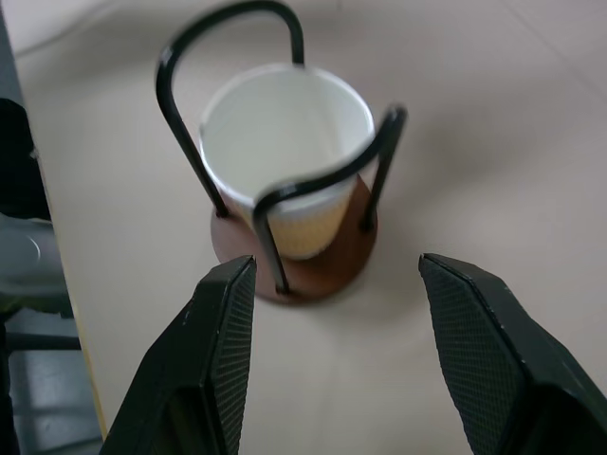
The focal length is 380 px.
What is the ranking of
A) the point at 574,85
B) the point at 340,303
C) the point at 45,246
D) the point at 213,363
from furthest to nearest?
the point at 45,246, the point at 574,85, the point at 340,303, the point at 213,363

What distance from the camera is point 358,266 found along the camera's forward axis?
0.226 metres

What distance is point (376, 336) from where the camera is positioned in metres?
0.214

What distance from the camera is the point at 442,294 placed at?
0.292 feet

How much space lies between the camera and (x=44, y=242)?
403mm

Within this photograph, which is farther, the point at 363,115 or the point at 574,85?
the point at 574,85

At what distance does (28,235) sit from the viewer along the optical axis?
39.5 cm

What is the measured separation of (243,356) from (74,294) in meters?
0.203

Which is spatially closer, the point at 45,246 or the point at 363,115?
the point at 363,115

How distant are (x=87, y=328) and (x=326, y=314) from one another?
0.476ft

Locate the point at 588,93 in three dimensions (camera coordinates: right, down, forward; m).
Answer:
(0.223, -0.104, 0.285)

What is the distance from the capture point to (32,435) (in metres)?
0.935

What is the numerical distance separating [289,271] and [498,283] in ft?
0.517

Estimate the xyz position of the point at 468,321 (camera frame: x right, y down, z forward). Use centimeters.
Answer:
(3.4, 1.9, 7.5)

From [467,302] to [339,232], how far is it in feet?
0.522

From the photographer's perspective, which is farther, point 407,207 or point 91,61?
point 91,61

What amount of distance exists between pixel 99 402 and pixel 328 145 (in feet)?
0.636

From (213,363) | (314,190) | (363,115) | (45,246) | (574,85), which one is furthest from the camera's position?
(45,246)

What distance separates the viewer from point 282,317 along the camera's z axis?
0.729 feet

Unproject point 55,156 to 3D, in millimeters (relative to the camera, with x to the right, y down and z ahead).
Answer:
(-179, -52, 273)

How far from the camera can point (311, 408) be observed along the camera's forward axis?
0.651 ft

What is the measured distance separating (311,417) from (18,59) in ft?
1.186

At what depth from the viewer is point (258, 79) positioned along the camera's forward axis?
17.5 centimetres
